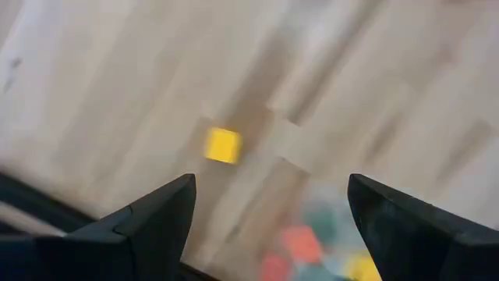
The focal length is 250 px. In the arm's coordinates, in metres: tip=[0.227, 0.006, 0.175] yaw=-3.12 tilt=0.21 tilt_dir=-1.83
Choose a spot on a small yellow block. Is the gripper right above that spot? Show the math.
Small yellow block: pixel (224, 140)
Going straight down, the gripper lands at: (250, 134)
Error right in the image ≈ -0.030 m
Error up in the image ≈ -0.002 m
Image right, in the arm's axes = (cos(yaw), sin(yaw)) = (cos(-3.12), sin(-3.12)) = (-1.000, -0.022)
Image up, in the arm's axes = (-sin(yaw), cos(yaw)) = (0.022, -1.000)
Move = error right * image right + error up * image up = -0.030 * (-1.000, -0.022) + (-0.002) * (0.022, -1.000) = (0.030, 0.003) m
Target = tip + move = (0.227, 0.006) + (0.030, 0.003) = (0.257, 0.009) m
Length of the move = sqrt(0.030^2 + 0.003^2) = 0.030 m
Lined up (within 0.02 m)? 0.030 >= 0.02, so no
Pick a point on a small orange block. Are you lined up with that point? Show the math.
Small orange block: pixel (302, 245)
Going straight down, the gripper lands at: (250, 134)
Error right in the image ≈ 0.068 m
Error up in the image ≈ -0.148 m
Image right, in the arm's axes = (cos(yaw), sin(yaw)) = (cos(-3.12), sin(-3.12)) = (-1.000, -0.022)
Image up, in the arm's axes = (-sin(yaw), cos(yaw)) = (0.022, -1.000)
Move = error right * image right + error up * image up = 0.068 * (-1.000, -0.022) + (-0.148) * (0.022, -1.000) = (-0.071, 0.147) m
Target = tip + move = (0.227, 0.006) + (-0.071, 0.147) = (0.156, 0.153) m
Length of the move = sqrt((-0.071)^2 + 0.147^2) = 0.163 m
Lined up (within 0.02 m)? 0.163 >= 0.02, so no
